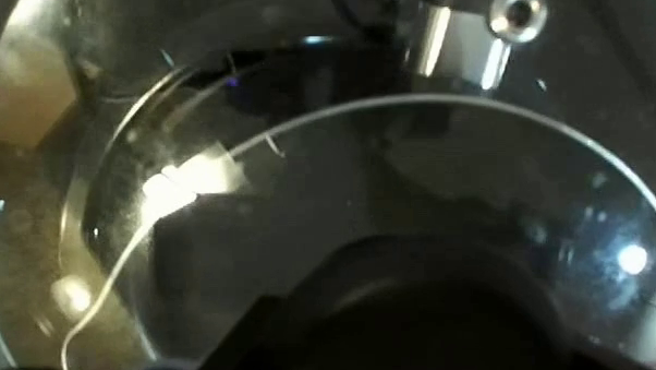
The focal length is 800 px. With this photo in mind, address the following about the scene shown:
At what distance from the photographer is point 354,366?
5.54 inches

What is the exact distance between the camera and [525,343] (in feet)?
0.469

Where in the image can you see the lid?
[191, 2]

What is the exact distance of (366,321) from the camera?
5.46 inches

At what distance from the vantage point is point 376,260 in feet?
0.469

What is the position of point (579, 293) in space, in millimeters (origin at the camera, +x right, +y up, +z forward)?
(66, -29, 219)

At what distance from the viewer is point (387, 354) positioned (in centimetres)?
14.1

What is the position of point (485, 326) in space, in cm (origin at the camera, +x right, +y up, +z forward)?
(2.7, -2.5, 14.1)

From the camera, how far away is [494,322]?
0.141m

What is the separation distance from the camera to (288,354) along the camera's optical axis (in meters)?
0.139

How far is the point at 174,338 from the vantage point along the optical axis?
0.711 feet
